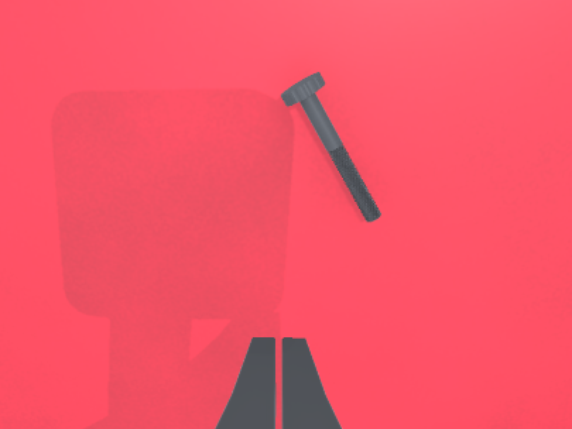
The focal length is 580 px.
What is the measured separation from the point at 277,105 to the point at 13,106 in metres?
0.046

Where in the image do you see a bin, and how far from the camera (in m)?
[181, 215], 0.106 m

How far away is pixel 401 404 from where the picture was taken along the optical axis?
119 mm

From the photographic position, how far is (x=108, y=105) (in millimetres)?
100

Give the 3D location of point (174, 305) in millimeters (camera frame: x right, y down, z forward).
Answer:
(-22, 18, 113)

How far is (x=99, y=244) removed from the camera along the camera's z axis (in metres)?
0.109

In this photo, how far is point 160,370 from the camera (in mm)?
118

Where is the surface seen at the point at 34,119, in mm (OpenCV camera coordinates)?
(-44, -17, 101)

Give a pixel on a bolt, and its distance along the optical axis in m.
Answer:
(331, 141), 0.096 m

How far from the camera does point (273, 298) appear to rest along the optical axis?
0.111 meters

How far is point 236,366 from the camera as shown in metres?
0.117

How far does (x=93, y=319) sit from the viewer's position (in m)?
0.114

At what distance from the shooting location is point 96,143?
0.102 m
